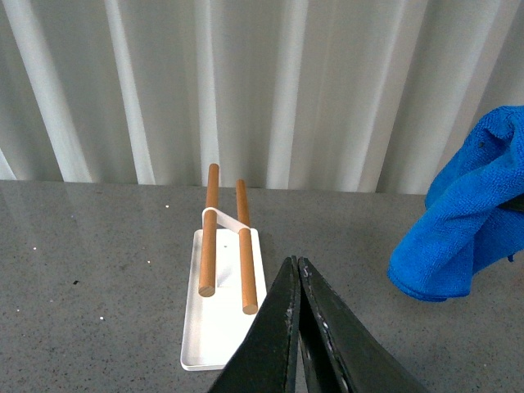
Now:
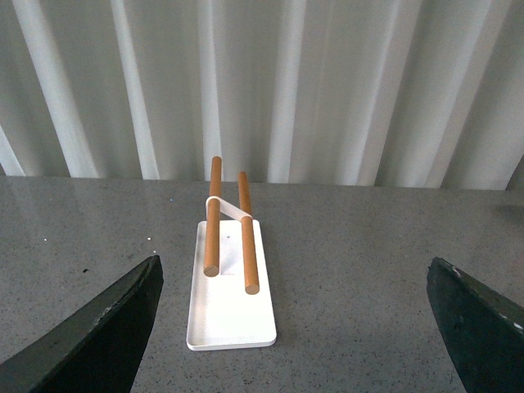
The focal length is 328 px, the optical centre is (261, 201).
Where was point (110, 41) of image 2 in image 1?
[105, 42]
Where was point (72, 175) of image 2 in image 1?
[65, 180]
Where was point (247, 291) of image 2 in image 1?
[245, 312]
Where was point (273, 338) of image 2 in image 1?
hidden
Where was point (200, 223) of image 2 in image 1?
[196, 232]
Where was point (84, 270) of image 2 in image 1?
[75, 282]
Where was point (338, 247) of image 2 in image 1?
[339, 258]
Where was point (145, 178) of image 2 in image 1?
[140, 182]
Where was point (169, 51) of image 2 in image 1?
[166, 53]
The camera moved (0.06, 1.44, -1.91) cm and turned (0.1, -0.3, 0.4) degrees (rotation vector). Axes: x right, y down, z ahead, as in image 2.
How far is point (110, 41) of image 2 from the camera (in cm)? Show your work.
In image 1: (105, 42)
Lens distortion: small
With the camera's turn undone = (105, 42) rotated by (-0.1, 0.3, -0.4) degrees = (106, 44)
Shift in x = 106 - 110 = -4 px, too small to triangulate
Estimated depth ≈ 59.2 cm
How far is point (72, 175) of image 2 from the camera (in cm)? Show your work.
In image 1: (65, 180)
Lens distortion: small
With the camera's turn undone = (65, 180) rotated by (-0.1, 0.3, -0.4) degrees = (67, 182)
Shift in y = 182 - 175 = 7 px, too small to triangulate
Estimated depth ≈ 72.5 cm
